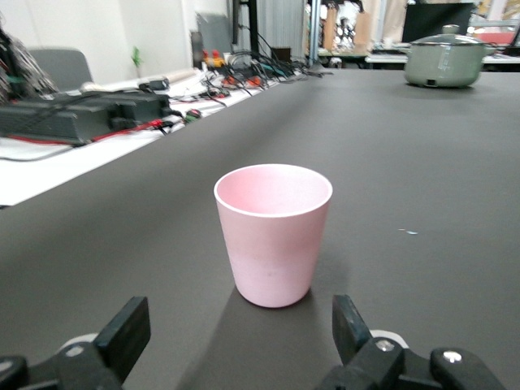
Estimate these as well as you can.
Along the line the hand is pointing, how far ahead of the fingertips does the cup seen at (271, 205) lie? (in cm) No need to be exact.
8
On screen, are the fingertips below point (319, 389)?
no
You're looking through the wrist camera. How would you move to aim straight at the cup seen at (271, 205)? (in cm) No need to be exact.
right: 2, up: 5
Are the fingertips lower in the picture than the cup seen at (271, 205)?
yes
